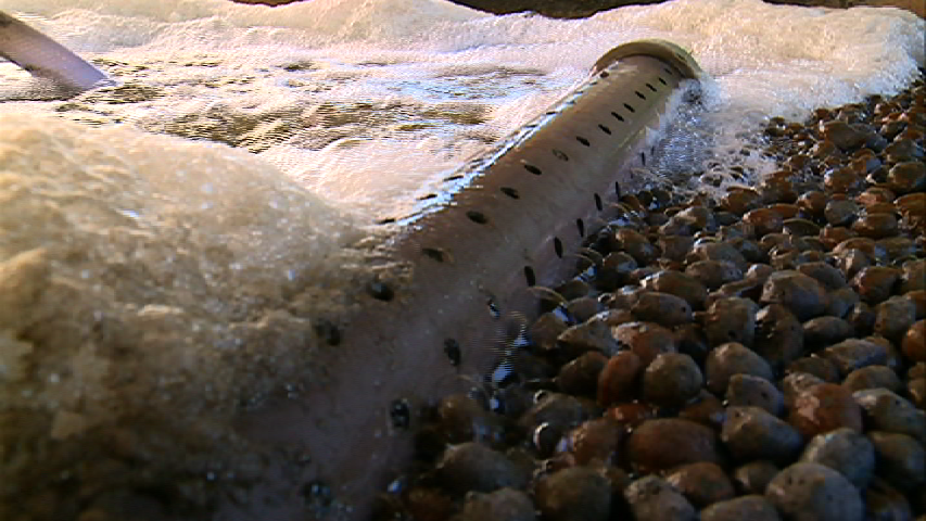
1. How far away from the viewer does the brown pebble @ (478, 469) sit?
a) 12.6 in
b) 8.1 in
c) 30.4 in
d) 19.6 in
b) 8.1 in
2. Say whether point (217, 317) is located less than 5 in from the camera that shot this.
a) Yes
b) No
b) No
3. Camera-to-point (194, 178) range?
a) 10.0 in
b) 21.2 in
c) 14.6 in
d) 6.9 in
a) 10.0 in
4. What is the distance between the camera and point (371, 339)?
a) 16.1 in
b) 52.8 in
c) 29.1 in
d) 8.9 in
d) 8.9 in
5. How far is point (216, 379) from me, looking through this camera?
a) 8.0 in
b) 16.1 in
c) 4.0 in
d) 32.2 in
a) 8.0 in
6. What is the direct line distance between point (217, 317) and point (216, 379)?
0.6 in
